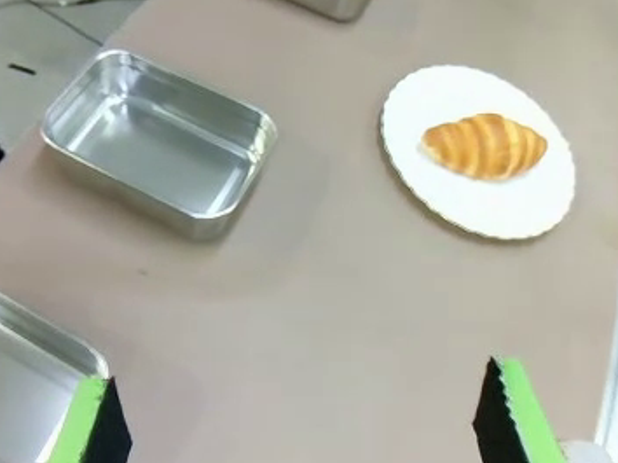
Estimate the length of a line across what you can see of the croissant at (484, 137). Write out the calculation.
Physical span ≈ 6.6 cm
Edge pixels: (484, 114), (484, 179)
Span in pixels = 179 - 114 = 65 px
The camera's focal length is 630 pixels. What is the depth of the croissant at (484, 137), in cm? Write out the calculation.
Depth = focal length × physical span / span in pixels = 630 × 6.6 / 65 = 64.0 cm
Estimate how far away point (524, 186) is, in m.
0.623
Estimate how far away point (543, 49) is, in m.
0.761
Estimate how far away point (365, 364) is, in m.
0.507
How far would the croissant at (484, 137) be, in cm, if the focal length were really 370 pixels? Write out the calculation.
Depth = focal length × physical span / span in pixels = 370 × 6.6 / 65 = 37.6 cm
